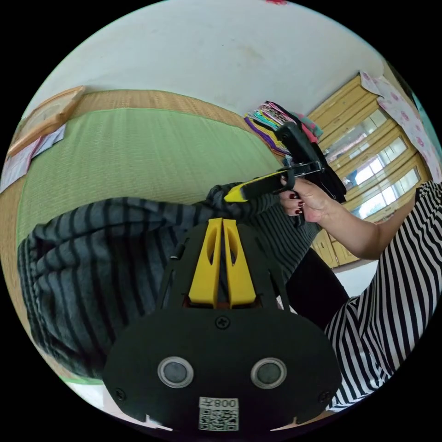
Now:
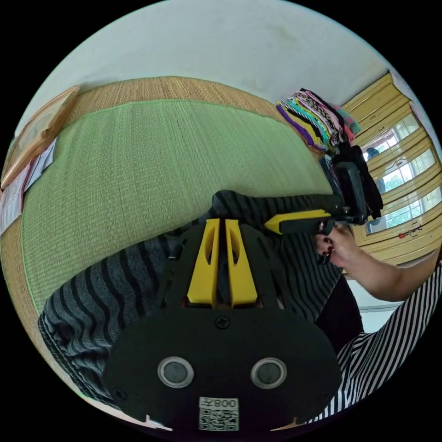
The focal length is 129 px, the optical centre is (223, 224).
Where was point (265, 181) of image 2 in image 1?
[226, 167]
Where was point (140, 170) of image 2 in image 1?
[132, 151]
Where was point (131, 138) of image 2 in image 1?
[127, 132]
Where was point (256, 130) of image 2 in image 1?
[222, 134]
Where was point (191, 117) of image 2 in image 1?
[170, 122]
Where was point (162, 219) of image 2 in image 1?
[145, 180]
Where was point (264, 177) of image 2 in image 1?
[225, 164]
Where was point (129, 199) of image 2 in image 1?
[123, 167]
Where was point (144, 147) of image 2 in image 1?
[136, 138]
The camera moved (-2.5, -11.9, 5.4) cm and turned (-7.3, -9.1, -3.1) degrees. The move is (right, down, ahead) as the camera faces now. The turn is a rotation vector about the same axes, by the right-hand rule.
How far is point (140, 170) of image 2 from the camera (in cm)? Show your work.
Match in image 1: (132, 151)
Lens distortion: too large to triangulate
Depth ≈ 17.9 cm
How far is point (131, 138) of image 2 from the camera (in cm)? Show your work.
Match in image 1: (127, 132)
Lens distortion: too large to triangulate
Depth ≈ 18.1 cm
